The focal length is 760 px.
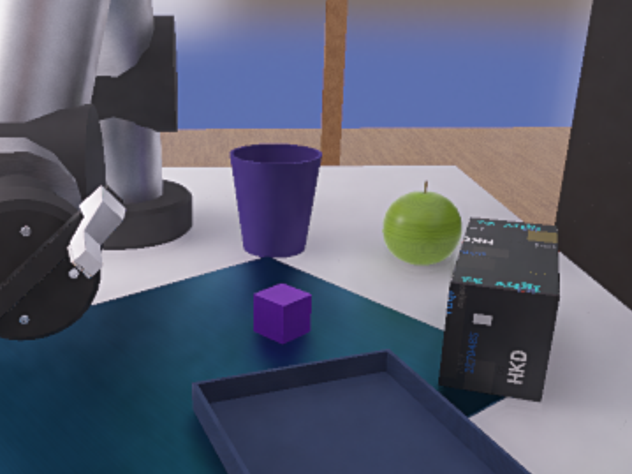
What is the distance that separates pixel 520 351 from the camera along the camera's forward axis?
17.35 inches

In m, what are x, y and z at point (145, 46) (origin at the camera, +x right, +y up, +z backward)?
(-0.142, 0.157, -0.637)

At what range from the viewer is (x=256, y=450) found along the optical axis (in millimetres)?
383

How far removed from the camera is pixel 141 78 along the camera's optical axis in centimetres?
64.0

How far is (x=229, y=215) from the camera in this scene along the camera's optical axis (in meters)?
0.777

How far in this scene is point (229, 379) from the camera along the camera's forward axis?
42.5 centimetres

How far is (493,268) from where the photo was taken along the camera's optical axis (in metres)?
0.460

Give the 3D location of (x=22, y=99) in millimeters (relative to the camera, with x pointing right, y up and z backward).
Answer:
(-183, 85, -470)

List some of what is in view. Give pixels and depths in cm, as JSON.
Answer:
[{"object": "cup", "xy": [275, 196], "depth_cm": 63.8}, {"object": "box", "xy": [502, 309], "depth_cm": 43.6}, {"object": "cube", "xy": [282, 312], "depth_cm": 49.8}]

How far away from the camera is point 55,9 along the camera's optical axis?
1.573 feet

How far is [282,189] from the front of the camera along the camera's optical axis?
2.088 feet
